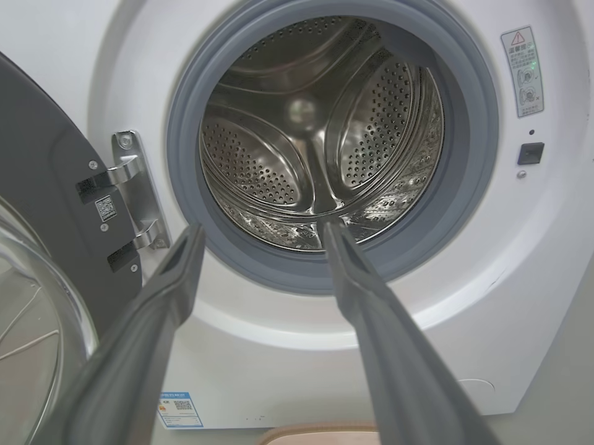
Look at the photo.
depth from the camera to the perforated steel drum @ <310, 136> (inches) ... 28
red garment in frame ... no
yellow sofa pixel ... not visible
